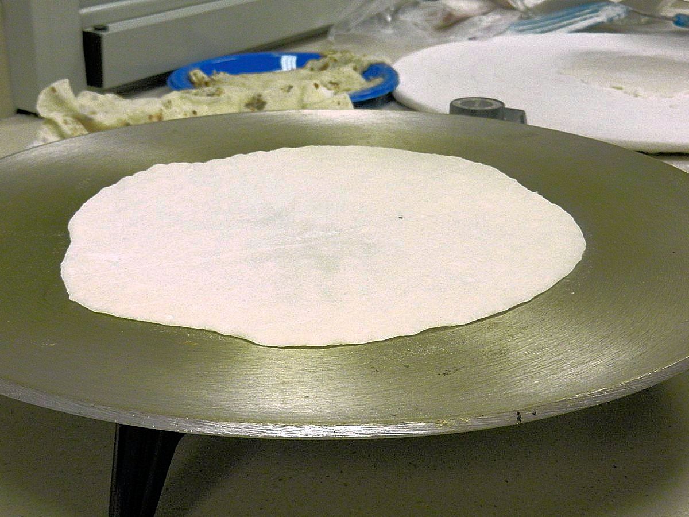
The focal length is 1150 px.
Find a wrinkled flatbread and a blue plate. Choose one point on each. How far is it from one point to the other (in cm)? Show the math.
Wrinkled flatbread: pixel (317, 245), depth ~ 57.6 cm
Blue plate: pixel (283, 65), depth ~ 103.2 cm
Difference in the image plane ~ 17.3 cm
Depth difference = 103.2 - 57.6 = 45.6 cm
Distance = sqrt(difference in the image plane**2 + depth difference**2) = sqrt(17.3**2 + 45.6**2) = 48.8 cm
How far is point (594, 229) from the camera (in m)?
0.587
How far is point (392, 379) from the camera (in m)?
0.490
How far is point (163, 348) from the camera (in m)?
0.507
